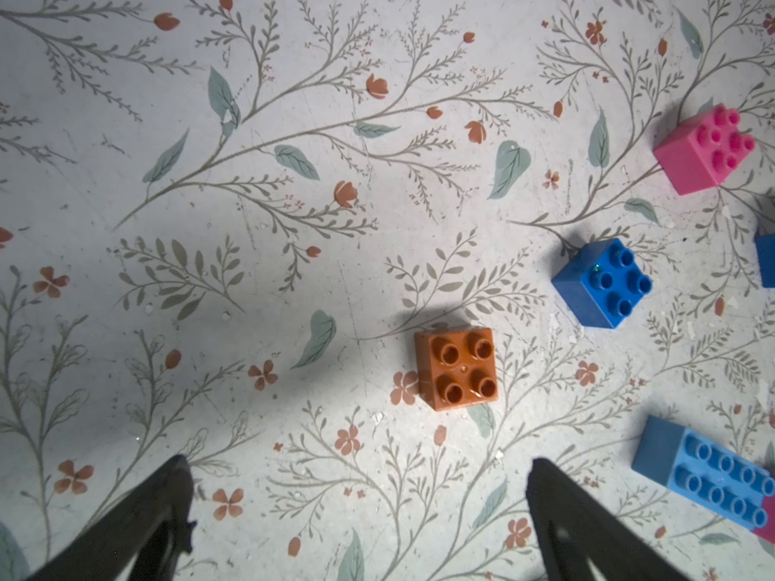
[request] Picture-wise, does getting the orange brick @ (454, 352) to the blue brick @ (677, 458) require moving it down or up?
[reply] Down
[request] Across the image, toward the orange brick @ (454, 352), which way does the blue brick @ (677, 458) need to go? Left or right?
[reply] Left
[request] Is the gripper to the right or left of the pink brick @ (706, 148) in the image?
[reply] Left
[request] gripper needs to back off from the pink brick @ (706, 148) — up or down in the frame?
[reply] Down
